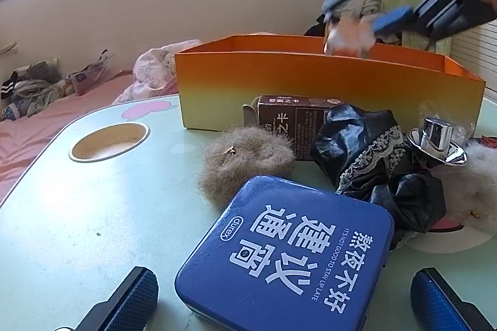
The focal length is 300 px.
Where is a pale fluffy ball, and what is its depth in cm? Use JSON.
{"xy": [485, 186], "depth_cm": 13.0}
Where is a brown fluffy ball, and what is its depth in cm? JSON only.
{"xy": [243, 161], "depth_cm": 14.6}
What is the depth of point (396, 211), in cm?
12.2
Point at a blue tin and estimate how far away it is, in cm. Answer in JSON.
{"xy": [299, 249], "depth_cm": 10.0}
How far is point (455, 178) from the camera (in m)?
0.14
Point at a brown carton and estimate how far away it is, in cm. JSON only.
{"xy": [290, 117], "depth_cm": 18.9}
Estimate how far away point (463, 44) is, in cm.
95.8
